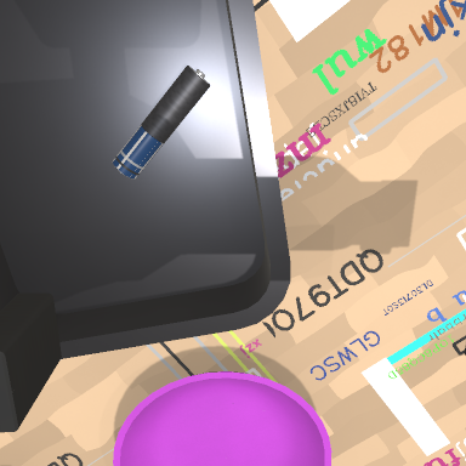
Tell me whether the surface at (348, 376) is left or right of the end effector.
Right

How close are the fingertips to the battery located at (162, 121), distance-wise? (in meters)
0.080 meters

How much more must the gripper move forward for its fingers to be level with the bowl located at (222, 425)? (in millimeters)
64 millimeters

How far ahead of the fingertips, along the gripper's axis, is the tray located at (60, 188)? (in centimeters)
6.5 centimeters

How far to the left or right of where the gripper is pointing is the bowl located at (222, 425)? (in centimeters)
Left 1.3 centimeters

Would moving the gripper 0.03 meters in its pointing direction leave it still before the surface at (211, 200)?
Yes

